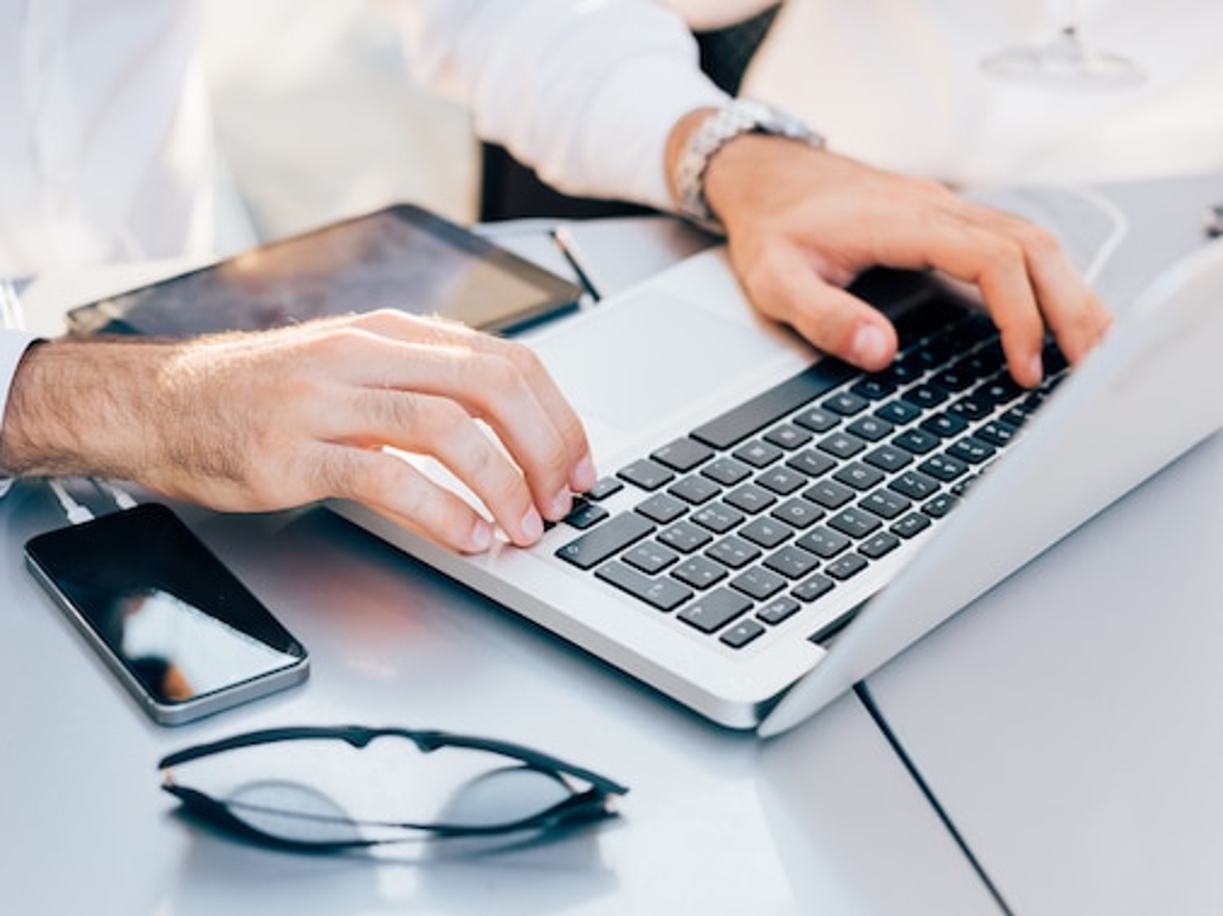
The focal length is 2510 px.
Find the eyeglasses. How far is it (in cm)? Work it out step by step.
Location: (380, 789)
Endpoints: (163, 779), (622, 793)
Apparent span = sqrt((622 - 163)^2 + (793 - 779)^2) = 459 px
Actual span: about 15.4 cm
Depth = focal length * actual span / apparent span = 2510 * 15.4 / 459 = 84.2 cm
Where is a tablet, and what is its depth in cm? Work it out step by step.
Location: (344, 281)
Endpoints: (68, 315), (571, 281)
Apparent span = sqrt((571 - 68)^2 + (315 - 281)^2) = 504 px
Actual span: about 22.8 cm
Depth = focal length * actual span / apparent span = 2510 * 22.8 / 504 = 113.5 cm
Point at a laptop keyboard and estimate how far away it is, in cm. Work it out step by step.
Location: (808, 479)
Endpoints: (605, 581), (1055, 349)
Apparent span = sqrt((1055 - 605)^2 + (581 - 349)^2) = 506 px
Actual span: about 19.5 cm
Depth = focal length * actual span / apparent span = 2510 * 19.5 / 506 = 96.7 cm
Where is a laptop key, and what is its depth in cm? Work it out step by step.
Location: (774, 404)
Endpoints: (699, 441), (847, 366)
Apparent span = sqrt((847 - 699)^2 + (441 - 366)^2) = 166 px
Actual span: about 6.8 cm
Depth = focal length * actual span / apparent span = 2510 * 6.8 / 166 = 102.8 cm
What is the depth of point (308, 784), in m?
0.845
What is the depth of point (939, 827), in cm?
83.9
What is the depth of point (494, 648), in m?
0.915
